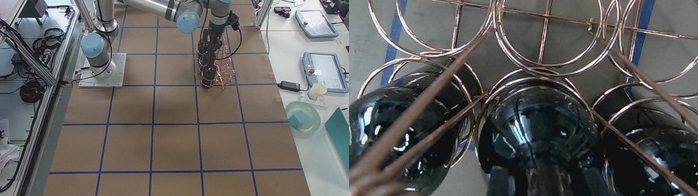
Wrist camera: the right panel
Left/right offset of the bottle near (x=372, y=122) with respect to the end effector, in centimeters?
9.4 centimeters left
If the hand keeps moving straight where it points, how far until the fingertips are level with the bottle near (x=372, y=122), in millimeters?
approx. 47 millimeters
